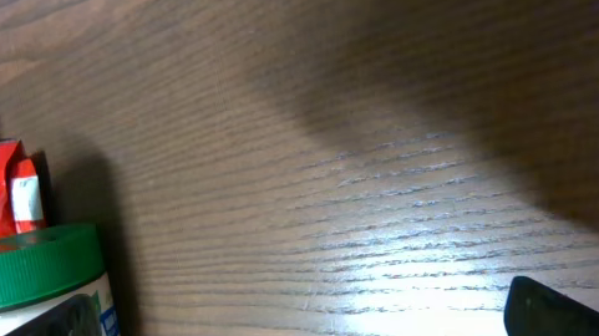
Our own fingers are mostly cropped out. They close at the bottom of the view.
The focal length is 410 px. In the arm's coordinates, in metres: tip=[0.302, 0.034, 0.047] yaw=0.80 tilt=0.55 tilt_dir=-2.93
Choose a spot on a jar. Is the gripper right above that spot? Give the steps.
Jar: at (14, 275)
Where the gripper would land: (366, 249)
Error right in the picture ≈ -0.135 m
Error up in the picture ≈ -0.018 m
Picture right, in the arm's axes = (cos(yaw), sin(yaw)) = (cos(0.80), sin(0.80)) = (0.697, 0.717)
Picture up, in the arm's axes = (-sin(yaw), cos(yaw)) = (-0.717, 0.697)
Move = error right × picture right + error up × picture up = -0.135 × (0.697, 0.717) + (-0.018) × (-0.717, 0.697) = (-0.081, -0.109) m
Goal = tip + move = (0.302, 0.034) + (-0.081, -0.109) = (0.221, -0.075) m
Distance to move = √((-0.081)² + (-0.109)²) = 0.136 m
Lined up (within 0.02 m)? 0.136 ≥ 0.02, so no
